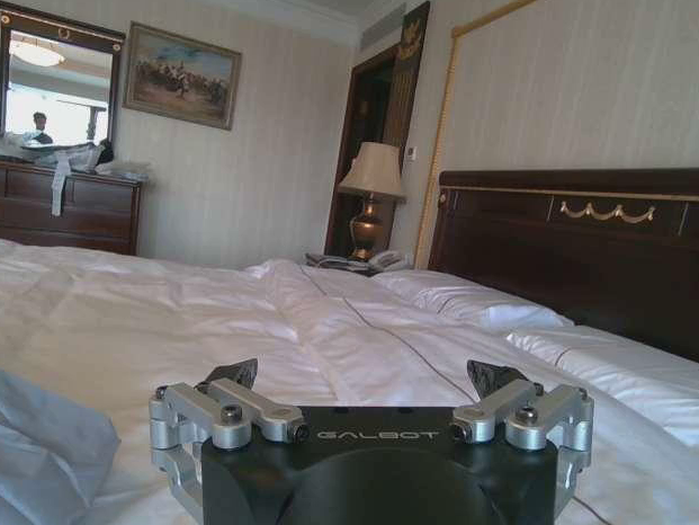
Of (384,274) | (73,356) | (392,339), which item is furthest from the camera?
(384,274)

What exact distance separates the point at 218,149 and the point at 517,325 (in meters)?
2.902

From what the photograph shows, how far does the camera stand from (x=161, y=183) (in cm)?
348.2

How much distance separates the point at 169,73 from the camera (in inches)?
131.98

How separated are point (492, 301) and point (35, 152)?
2.913m

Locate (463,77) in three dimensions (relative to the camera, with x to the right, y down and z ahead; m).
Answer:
(0.618, -1.008, 2.408)

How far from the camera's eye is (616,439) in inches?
26.29

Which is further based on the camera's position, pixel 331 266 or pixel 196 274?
pixel 331 266

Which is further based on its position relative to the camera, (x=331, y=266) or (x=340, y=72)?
(x=340, y=72)

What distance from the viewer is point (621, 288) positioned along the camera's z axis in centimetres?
144.4

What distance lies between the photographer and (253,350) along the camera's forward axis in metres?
0.906

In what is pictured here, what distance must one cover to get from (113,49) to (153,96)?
1.300 feet

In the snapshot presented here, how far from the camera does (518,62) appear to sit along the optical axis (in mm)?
2031

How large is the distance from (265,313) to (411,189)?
181.7 cm

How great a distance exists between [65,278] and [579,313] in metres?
1.678

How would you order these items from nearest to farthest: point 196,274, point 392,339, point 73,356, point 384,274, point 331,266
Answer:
1. point 73,356
2. point 392,339
3. point 196,274
4. point 384,274
5. point 331,266

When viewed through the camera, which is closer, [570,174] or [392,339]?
[392,339]

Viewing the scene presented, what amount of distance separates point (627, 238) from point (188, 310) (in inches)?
54.18

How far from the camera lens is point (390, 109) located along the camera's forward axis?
3.134 m

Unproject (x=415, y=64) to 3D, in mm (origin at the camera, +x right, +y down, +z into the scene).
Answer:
(430, -1280, 2864)

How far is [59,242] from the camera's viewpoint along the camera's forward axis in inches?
112.32

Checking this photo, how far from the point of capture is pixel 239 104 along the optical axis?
11.831ft

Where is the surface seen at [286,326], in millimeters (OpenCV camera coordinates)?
(-159, 161, 1110)
